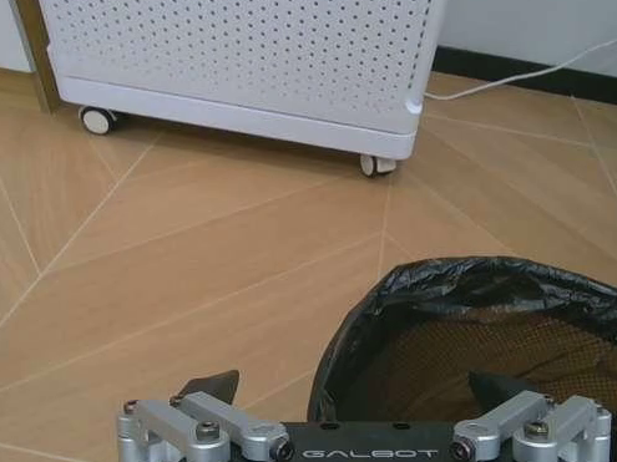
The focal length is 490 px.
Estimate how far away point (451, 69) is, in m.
1.151
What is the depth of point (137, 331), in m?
0.546
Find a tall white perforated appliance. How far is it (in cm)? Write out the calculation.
Position in the image: (301, 51)
Edge pixels: (52, 66), (430, 66)
Apparent span = 430 - 52 = 378 px
True span ~ 56.1 cm
Distance from the camera = focal length * true span / apparent span = 490 * 56.1 / 378 = 72.7 cm
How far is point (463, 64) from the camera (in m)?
1.140
